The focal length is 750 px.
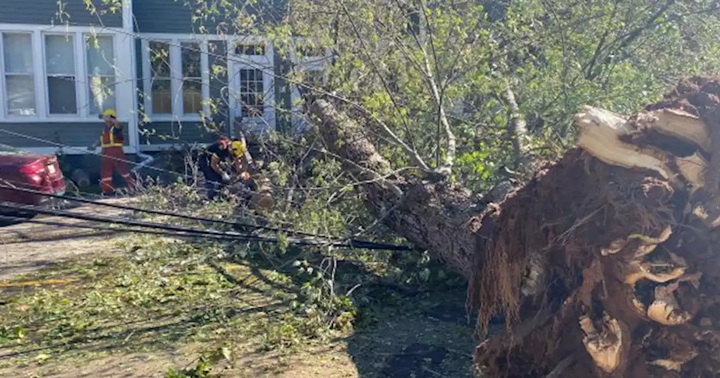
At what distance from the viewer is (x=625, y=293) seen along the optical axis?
115 inches

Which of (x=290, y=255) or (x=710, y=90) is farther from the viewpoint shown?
(x=290, y=255)

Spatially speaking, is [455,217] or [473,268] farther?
[455,217]

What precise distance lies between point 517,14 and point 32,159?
8163mm

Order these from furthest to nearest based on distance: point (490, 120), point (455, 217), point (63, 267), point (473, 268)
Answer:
1. point (63, 267)
2. point (490, 120)
3. point (455, 217)
4. point (473, 268)

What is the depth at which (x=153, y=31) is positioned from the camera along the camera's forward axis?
54.5 feet

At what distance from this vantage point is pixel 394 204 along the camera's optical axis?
6.55 m

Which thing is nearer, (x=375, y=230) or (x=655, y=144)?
(x=655, y=144)

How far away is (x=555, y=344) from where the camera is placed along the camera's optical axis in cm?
325

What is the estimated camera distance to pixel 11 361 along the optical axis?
544cm

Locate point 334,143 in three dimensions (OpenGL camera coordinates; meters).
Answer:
(-0.25, 0.46, -7.44)

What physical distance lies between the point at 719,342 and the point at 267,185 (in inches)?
222

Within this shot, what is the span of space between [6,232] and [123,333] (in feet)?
18.3

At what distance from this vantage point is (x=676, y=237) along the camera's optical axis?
9.52 feet

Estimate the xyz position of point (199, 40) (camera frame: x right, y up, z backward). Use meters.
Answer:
(-2.20, 2.03, -10.31)

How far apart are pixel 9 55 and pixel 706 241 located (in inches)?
630

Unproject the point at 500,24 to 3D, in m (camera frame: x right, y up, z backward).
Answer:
(1.27, 1.50, -6.77)

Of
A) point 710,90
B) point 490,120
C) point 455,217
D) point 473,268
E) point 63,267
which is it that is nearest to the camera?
point 710,90

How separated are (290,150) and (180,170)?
716 cm

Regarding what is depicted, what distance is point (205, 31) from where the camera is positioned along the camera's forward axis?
34.0 feet

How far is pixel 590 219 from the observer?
3023mm

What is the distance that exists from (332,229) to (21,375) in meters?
2.82

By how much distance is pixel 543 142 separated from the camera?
590cm
